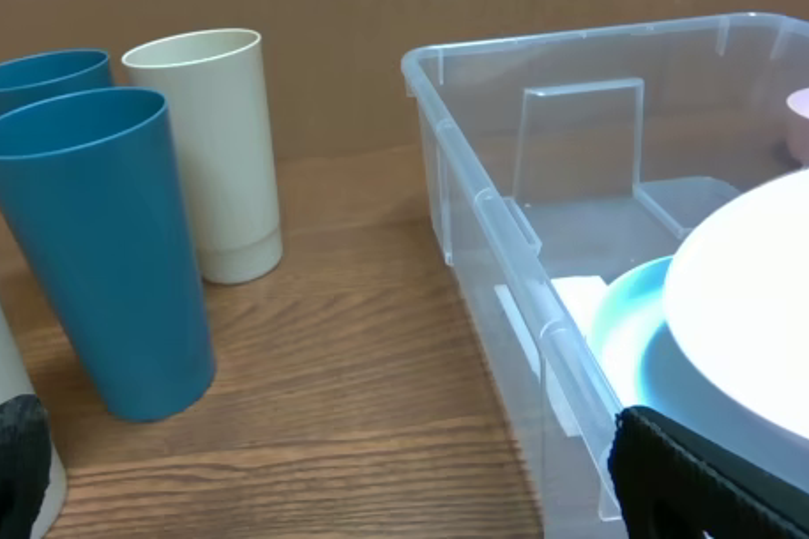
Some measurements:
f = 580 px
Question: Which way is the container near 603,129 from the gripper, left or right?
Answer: right

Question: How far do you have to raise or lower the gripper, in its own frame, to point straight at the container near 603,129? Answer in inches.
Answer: Go 2.4 inches down.

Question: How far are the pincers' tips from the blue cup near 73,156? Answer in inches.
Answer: It measures 7.2 inches.

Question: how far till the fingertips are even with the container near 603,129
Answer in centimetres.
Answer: 36.6 centimetres.

